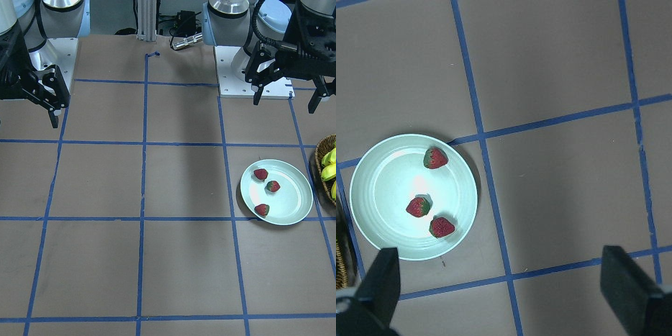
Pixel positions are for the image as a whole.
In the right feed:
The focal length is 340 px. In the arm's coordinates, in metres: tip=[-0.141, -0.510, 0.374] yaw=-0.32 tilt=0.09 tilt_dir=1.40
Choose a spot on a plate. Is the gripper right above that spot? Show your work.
Plate: pixel (383, 195)
Where the gripper would land: (491, 168)
Offset right in the picture ≈ -0.172 m
Offset up in the picture ≈ -0.040 m
Picture right, in the arm's axes = (cos(yaw), sin(yaw)) = (cos(-0.32), sin(-0.32)) = (0.949, -0.315)
Picture up, in the arm's axes = (-sin(yaw), cos(yaw)) = (0.315, 0.949)
Move = offset right * picture right + offset up * picture up = -0.172 * (0.949, -0.315) + (-0.040) * (0.315, 0.949) = (-0.176, 0.016) m
New position = tip + move = (-0.141, -0.510) + (-0.176, 0.016) = (-0.317, -0.494) m
Length of the move = sqrt((-0.176)^2 + 0.016^2) = 0.177 m
Lined up (within 0.02 m)? 0.177 >= 0.02, so no
